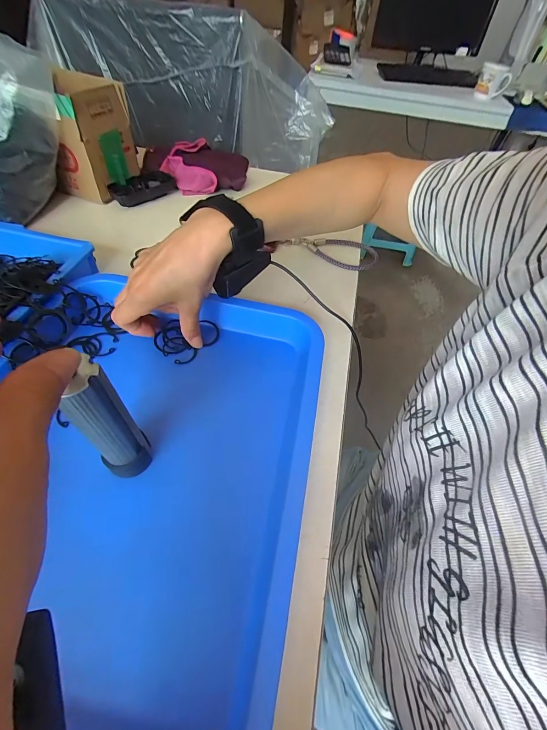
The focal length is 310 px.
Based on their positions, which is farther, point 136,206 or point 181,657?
point 136,206

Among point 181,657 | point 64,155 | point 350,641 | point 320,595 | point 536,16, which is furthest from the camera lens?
point 536,16

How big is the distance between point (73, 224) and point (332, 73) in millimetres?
1459

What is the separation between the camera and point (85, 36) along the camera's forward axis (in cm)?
65.3

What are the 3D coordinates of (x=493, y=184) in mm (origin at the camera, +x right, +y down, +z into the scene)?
(171, -140, 239)

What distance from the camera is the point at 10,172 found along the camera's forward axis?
1.378ft

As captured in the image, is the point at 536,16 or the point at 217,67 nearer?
the point at 217,67

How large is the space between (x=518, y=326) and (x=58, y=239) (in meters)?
0.484

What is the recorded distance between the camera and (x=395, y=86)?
4.600 feet

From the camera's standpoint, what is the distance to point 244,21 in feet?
1.881

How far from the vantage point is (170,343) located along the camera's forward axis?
0.344 metres

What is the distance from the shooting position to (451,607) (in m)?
0.158

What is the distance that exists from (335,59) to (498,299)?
5.732 ft

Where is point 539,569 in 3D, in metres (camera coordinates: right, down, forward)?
(0.116, 0.089, 0.134)

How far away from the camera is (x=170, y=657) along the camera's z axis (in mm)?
198

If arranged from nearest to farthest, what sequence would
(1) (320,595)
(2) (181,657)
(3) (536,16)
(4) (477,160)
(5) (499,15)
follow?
(2) (181,657), (1) (320,595), (4) (477,160), (3) (536,16), (5) (499,15)

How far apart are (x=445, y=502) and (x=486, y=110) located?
5.970 ft

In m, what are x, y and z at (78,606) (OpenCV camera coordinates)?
(-0.130, 0.160, 0.205)

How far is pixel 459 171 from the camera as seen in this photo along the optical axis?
0.862 feet

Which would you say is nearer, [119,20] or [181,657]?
[181,657]

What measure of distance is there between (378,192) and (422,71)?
5.769 ft

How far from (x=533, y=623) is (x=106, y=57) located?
105.7cm

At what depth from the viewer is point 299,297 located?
0.416 m
